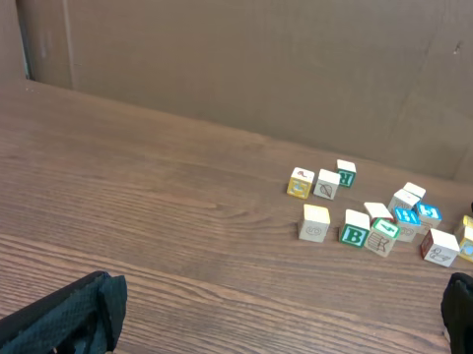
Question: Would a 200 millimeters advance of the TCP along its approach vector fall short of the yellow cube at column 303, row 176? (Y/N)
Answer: Y

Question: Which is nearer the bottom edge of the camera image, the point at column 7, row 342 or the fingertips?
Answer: the point at column 7, row 342

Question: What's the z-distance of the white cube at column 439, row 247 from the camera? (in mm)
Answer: 380

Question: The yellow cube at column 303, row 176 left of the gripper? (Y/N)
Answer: N

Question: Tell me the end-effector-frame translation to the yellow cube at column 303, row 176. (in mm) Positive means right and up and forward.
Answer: (43, -125, 337)

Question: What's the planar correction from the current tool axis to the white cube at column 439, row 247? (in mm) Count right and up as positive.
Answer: (199, -169)

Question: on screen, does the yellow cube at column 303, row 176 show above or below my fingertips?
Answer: above

